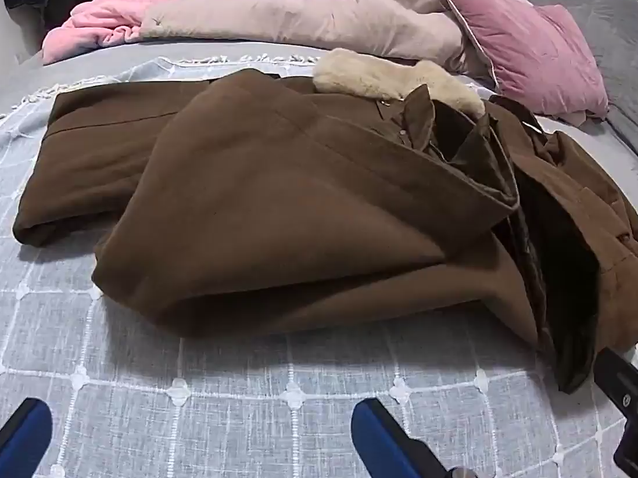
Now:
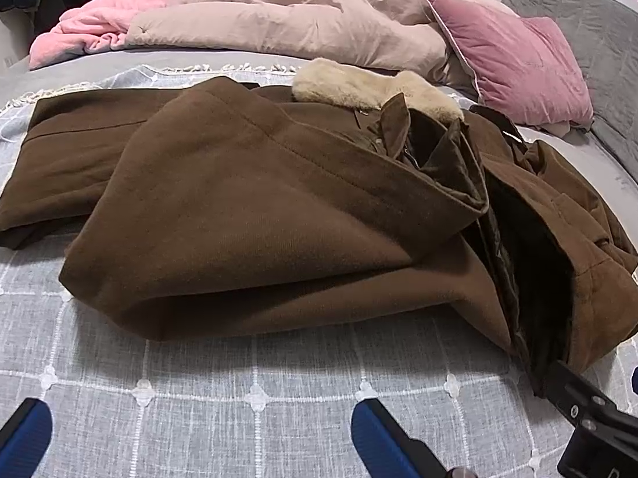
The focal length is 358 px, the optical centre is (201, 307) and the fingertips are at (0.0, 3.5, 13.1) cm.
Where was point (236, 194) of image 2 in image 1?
[270, 190]
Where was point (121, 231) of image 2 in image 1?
[155, 229]
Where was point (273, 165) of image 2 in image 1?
[306, 160]
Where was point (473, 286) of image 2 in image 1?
[503, 282]
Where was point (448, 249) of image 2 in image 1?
[479, 245]
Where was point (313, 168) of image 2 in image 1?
[346, 163]
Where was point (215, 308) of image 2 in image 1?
[251, 305]
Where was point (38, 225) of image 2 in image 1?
[62, 222]
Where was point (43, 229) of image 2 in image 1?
[67, 226]
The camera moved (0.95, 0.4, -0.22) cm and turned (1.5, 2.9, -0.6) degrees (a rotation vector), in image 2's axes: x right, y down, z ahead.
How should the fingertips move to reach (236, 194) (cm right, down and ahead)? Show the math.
Same point in image 1: (270, 190)
Lens distortion: too large to triangulate
Depth by eye: about 19.4 cm
Right of the camera: about 2.0 cm
Down from the camera: about -6.4 cm
From the fingertips = (right, down, depth) - fingertips = (2.0, -6.4, 19.4) - (0.0, 3.5, 13.1) = (2.0, -9.9, 6.3) cm
Between the fingers? no
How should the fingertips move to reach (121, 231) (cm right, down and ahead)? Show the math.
Same point in image 1: (155, 229)
Lens distortion: too large to triangulate
Depth by eye: about 18.7 cm
Right of the camera: about -4.4 cm
Down from the camera: about -4.1 cm
From the fingertips = (right, down, depth) - fingertips = (-4.4, -4.1, 18.7) - (0.0, 3.5, 13.1) = (-4.4, -7.6, 5.6) cm
Between the fingers? no
